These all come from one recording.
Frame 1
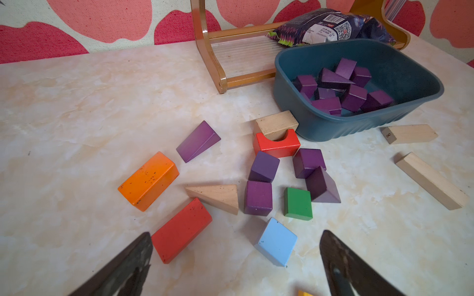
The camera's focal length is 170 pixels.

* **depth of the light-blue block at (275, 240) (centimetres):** 16.3
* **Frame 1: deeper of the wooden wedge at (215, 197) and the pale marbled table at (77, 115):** pale marbled table
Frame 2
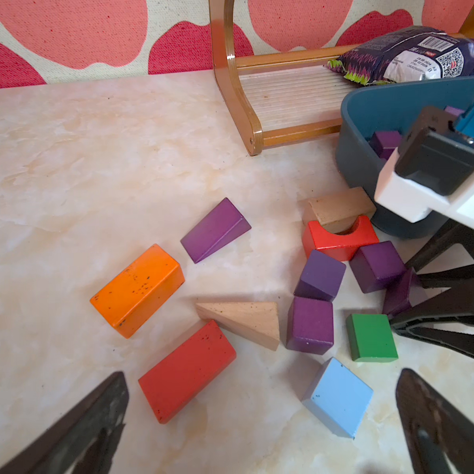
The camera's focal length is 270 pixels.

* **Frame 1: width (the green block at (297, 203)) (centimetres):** 3.2
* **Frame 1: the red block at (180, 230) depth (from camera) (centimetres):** 17.7
